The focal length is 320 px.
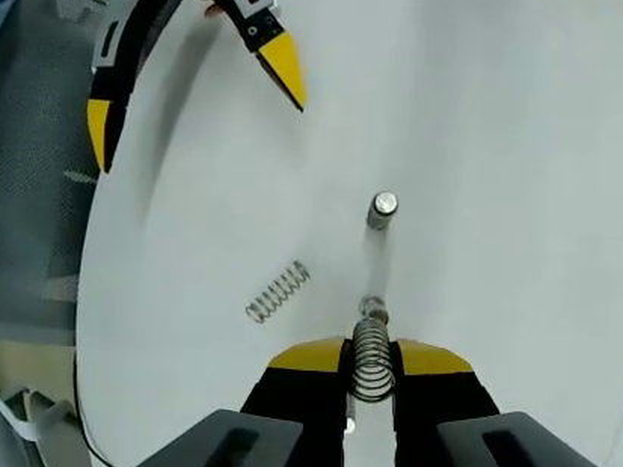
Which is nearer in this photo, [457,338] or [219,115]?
[457,338]

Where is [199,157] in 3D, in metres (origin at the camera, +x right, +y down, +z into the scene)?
(-0.094, -0.060, 0.247)

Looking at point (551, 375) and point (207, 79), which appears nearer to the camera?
point (551, 375)

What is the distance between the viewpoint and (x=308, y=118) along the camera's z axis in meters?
0.239

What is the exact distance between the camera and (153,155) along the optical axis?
254 mm

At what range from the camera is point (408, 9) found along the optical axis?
24.3 centimetres

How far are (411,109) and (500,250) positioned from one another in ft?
0.432

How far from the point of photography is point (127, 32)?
0.157 metres

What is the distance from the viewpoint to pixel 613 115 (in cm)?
20.3

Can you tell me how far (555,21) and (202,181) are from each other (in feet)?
1.349

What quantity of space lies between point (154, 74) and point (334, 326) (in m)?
0.288

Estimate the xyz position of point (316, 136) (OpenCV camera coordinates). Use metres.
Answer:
(0.002, -0.074, 0.237)

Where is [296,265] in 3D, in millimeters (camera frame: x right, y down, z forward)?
(-11, 23, 226)

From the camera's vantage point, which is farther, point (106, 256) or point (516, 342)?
point (106, 256)

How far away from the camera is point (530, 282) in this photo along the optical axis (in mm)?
202

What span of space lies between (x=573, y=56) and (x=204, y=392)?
1.585ft

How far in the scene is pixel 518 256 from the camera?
0.206 m

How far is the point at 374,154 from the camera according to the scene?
0.752 feet

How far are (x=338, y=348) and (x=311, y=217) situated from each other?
0.136 m

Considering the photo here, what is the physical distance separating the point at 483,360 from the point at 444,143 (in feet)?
0.562

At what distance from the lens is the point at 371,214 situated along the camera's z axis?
0.203 m
